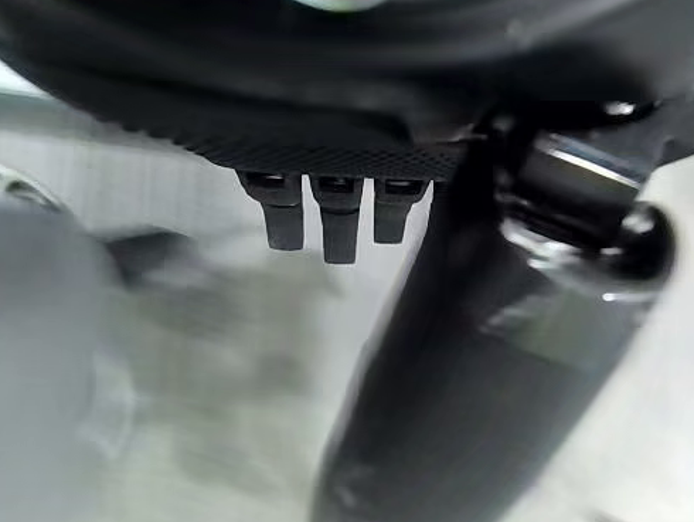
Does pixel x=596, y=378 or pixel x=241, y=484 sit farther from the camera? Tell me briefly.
Pixel x=241, y=484, by depth.
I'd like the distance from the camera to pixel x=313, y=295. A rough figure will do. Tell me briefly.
Roughly 63 cm.
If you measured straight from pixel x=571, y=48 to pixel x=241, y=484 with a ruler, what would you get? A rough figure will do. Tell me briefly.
64 cm
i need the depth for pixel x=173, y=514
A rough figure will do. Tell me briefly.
Approximately 56 cm.
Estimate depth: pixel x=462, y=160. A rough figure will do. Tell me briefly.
Estimated at 6 cm.
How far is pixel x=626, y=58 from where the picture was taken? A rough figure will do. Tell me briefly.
Depth: 5 cm.
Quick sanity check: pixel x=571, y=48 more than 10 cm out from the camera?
No.
